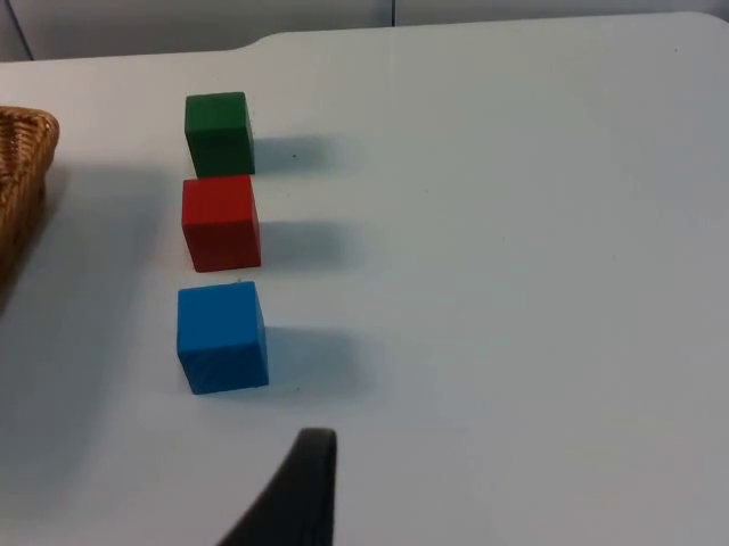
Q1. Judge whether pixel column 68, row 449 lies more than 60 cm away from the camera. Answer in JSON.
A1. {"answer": false}

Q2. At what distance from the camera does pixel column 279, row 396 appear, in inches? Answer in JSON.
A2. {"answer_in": 17.6}

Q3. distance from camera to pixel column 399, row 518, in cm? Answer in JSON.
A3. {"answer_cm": 39.2}

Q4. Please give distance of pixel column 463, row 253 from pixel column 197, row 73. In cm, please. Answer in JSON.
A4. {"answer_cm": 34.4}

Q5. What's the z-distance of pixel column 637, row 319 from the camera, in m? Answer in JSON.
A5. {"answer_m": 0.482}

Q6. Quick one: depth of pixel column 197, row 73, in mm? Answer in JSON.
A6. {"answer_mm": 688}

